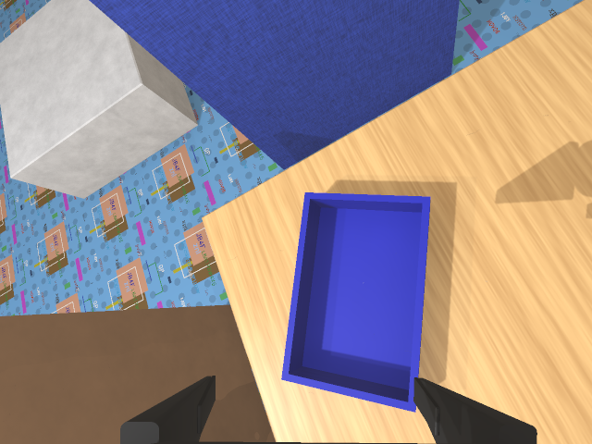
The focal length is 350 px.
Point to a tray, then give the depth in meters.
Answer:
(359, 296), 0.375 meters

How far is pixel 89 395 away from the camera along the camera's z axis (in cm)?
59.4

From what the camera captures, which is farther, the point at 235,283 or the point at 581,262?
the point at 235,283

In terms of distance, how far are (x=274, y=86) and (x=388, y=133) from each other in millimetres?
472

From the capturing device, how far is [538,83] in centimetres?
35.7

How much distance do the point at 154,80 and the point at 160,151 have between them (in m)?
0.294

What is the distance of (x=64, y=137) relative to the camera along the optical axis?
1146 mm

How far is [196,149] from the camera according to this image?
1317mm

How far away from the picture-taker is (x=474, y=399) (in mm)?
324

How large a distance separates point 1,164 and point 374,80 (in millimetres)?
1821

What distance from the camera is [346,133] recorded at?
1.116 meters

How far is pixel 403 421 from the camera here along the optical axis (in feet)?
1.118

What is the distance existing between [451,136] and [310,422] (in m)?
0.338

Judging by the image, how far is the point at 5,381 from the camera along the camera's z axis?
0.497 meters

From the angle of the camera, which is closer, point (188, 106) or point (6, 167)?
point (188, 106)

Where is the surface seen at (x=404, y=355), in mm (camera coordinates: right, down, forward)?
(108, 132, 349)

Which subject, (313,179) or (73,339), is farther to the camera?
(73,339)

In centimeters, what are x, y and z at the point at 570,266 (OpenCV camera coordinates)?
(24.8, 4.1, 31.9)
